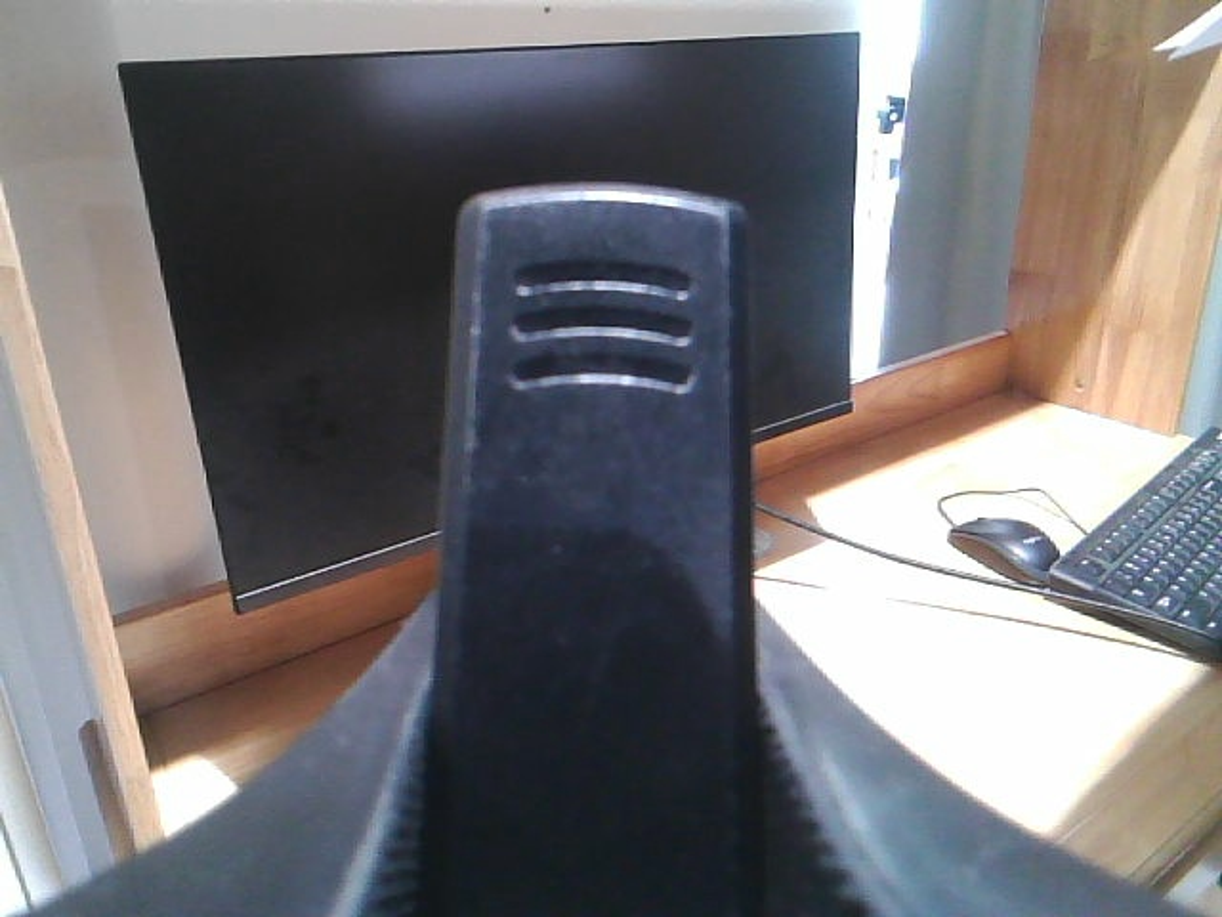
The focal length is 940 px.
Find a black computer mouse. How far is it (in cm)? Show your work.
Pixel: (1001, 547)
Endpoints: (965, 524), (1051, 566)
Apparent size = sqrt((1051 - 965)^2 + (566 - 524)^2) = 96 px
Actual size ≈ 8.3 cm
Depth = focal length * actual size / apparent size = 940 * 8.3 / 96 = 81.3 cm
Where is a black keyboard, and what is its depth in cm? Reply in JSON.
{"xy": [1161, 554], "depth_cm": 77.2}
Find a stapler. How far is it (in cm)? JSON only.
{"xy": [598, 478], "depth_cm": 10.3}
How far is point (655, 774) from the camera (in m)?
0.096
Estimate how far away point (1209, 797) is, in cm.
55.8
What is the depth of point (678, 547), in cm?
10.1
